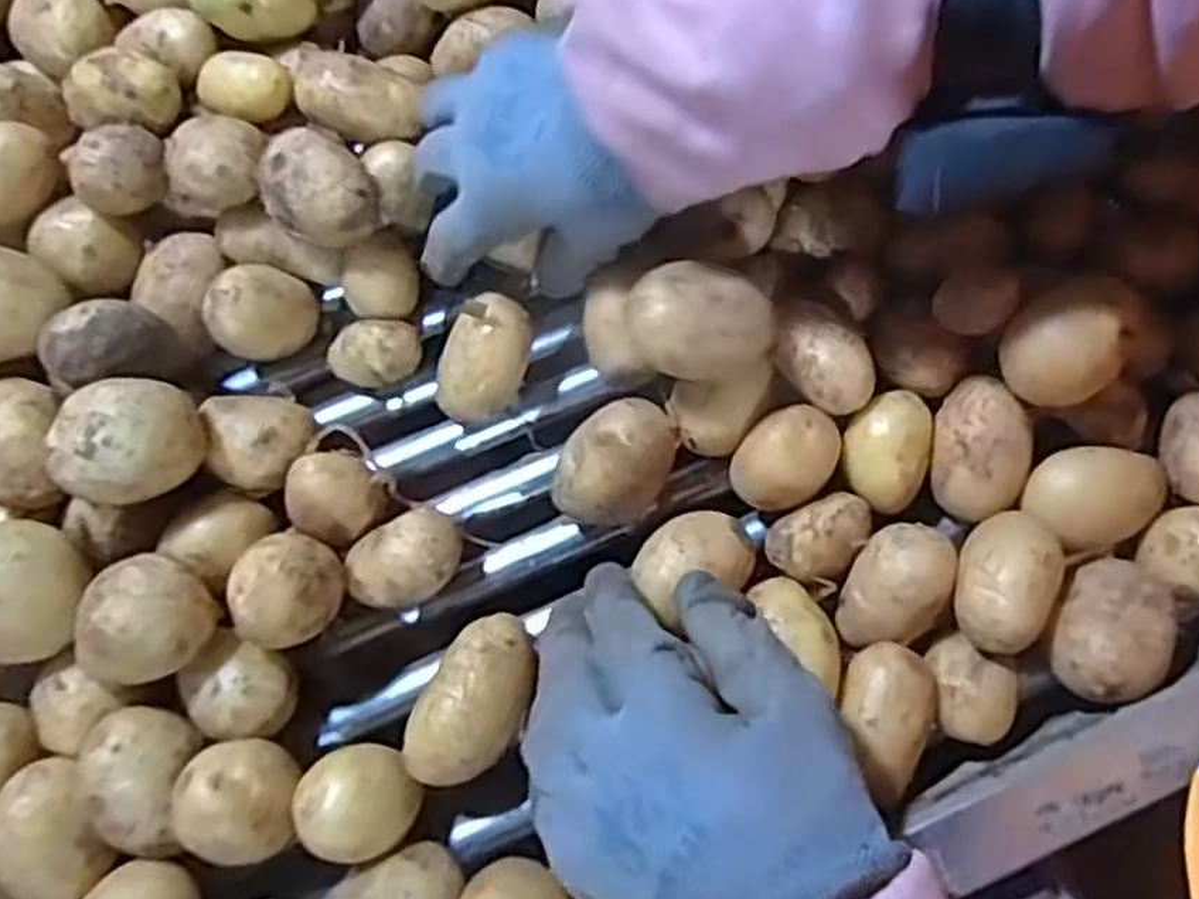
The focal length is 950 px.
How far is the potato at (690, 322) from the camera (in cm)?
37.0
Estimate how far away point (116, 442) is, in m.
0.343
